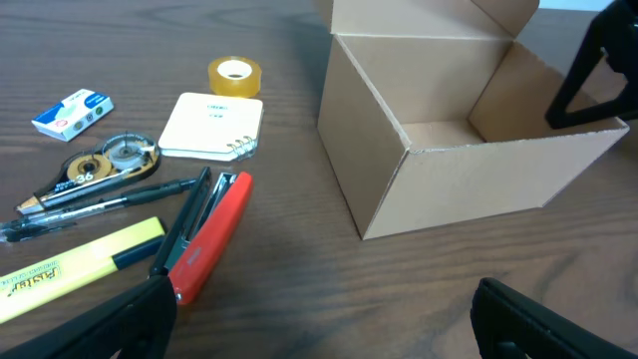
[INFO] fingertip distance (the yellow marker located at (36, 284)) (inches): 7.4
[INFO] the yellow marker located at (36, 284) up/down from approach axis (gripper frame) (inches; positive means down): 2.5
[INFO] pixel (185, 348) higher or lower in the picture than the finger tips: lower
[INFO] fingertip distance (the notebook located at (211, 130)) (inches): 9.0
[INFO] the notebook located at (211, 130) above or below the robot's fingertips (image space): above
